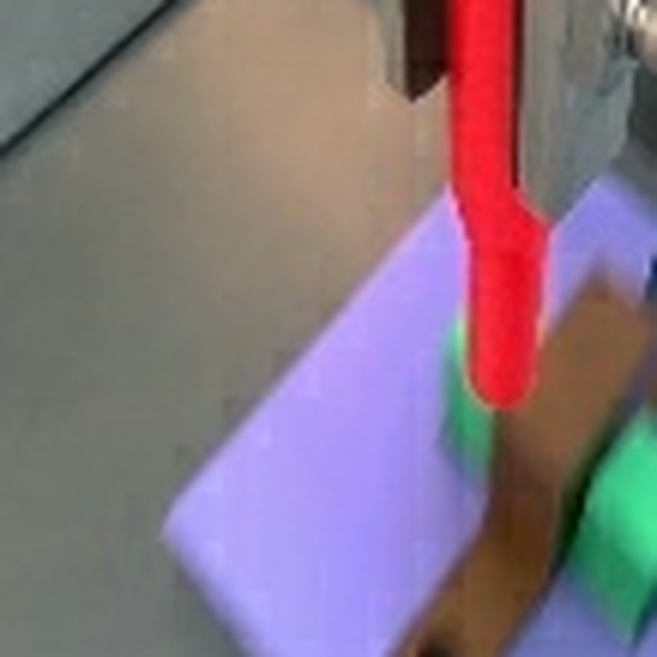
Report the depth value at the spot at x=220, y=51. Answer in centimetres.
57.3 centimeters
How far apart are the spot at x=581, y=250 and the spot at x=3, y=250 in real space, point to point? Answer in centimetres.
30.9 centimeters
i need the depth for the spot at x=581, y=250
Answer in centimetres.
41.8 centimeters
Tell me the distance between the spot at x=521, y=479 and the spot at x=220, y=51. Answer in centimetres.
32.9 centimeters
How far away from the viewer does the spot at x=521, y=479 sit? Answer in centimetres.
31.8 centimeters
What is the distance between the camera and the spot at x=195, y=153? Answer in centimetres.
54.2 centimeters
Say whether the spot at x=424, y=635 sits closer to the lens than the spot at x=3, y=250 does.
yep
